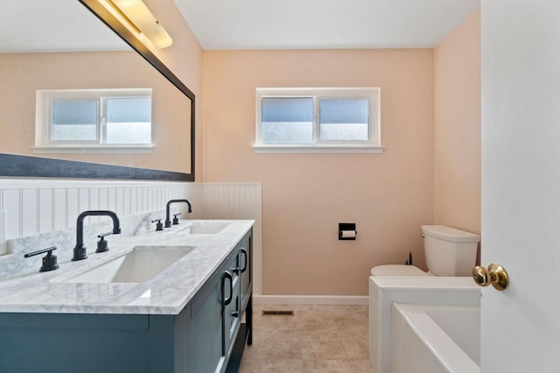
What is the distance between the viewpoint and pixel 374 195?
221 cm

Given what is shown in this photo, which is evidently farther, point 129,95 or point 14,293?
point 129,95

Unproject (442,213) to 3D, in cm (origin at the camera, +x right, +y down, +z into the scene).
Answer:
(140, 23, 209)

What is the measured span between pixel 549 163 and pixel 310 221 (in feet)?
5.92

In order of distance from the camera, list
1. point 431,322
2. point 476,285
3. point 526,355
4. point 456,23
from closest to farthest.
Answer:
1. point 526,355
2. point 431,322
3. point 476,285
4. point 456,23

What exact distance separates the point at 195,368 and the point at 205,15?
2112mm

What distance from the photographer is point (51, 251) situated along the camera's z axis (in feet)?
2.56

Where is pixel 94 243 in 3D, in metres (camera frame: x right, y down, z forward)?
(-0.77, 0.24, 1.01)

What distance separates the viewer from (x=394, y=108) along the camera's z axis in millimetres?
2207

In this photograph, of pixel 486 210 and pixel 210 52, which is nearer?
pixel 486 210

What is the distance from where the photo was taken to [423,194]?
7.21ft

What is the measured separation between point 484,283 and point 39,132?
135cm

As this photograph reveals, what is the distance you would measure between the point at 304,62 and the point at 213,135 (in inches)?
41.8

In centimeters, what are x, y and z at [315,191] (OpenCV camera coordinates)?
(32, 4, 222)

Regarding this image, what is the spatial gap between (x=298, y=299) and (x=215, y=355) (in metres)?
1.43

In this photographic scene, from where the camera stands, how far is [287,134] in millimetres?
2289

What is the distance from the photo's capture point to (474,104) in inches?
68.7

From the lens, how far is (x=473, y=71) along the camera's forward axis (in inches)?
68.7

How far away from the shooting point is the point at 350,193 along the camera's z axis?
2.21m

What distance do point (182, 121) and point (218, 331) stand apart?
1.44m

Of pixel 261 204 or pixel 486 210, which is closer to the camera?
pixel 486 210

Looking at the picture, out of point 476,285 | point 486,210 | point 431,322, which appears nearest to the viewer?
point 486,210

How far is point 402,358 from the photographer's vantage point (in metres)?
1.11
